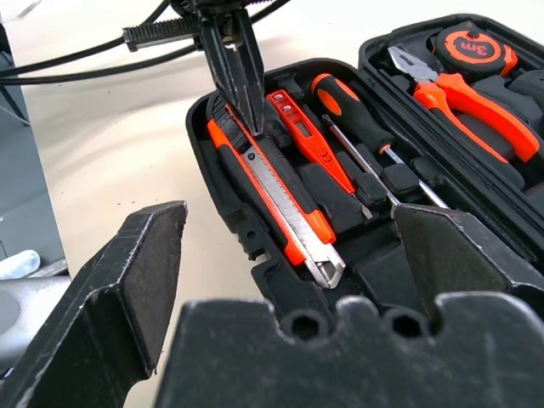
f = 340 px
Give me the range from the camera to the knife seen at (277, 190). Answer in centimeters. 19.5 centimeters
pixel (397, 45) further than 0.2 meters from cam Yes
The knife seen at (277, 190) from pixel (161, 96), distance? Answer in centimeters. 15.4 centimeters
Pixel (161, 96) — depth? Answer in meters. 0.284 meters
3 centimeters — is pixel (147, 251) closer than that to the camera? No
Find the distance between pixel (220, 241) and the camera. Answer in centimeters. 20.6 centimeters
